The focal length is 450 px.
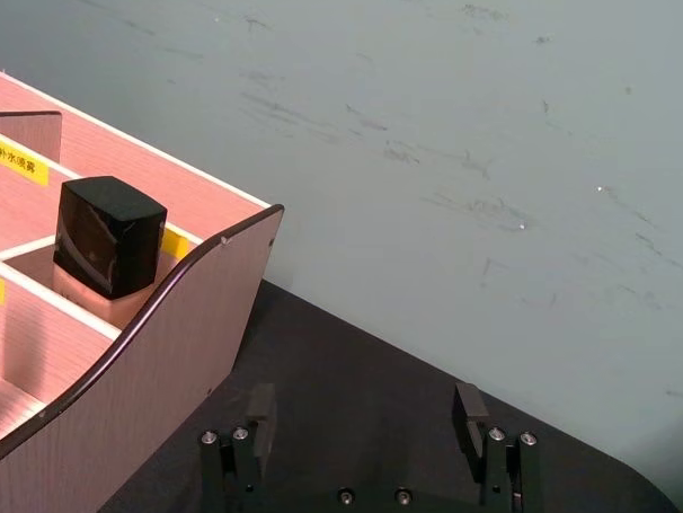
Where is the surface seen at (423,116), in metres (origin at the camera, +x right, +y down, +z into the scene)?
(0.066, -0.112, 0.356)

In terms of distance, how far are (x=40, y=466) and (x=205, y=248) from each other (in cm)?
10.1

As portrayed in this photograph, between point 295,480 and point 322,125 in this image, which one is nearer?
point 295,480

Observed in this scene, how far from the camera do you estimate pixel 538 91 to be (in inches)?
12.73

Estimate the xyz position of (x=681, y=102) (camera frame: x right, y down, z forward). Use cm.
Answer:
(23.1, -10.5, 29.8)

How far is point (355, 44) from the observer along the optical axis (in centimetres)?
35.5

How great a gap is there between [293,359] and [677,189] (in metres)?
0.313

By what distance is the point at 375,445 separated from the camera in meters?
0.321

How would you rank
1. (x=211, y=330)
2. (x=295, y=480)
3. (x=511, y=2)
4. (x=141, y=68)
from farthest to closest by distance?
(x=141, y=68) → (x=511, y=2) → (x=295, y=480) → (x=211, y=330)

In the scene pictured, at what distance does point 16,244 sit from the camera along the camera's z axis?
271mm

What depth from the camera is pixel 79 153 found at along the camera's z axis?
0.984 feet

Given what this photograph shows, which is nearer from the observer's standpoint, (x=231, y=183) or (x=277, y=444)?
(x=277, y=444)

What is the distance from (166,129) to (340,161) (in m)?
0.183

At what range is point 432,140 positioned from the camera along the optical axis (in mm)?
360

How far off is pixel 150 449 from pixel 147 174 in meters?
0.170

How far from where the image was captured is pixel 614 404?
38.1cm

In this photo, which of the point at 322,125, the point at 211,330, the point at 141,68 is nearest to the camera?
the point at 211,330

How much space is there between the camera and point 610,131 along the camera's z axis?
1.038ft

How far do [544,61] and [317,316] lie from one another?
0.273 metres

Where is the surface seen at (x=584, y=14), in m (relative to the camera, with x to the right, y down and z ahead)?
(0.166, -0.165, 0.299)

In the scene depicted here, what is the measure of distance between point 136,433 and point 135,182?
158 mm

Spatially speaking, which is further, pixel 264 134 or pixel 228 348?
pixel 264 134

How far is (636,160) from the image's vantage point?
317 mm
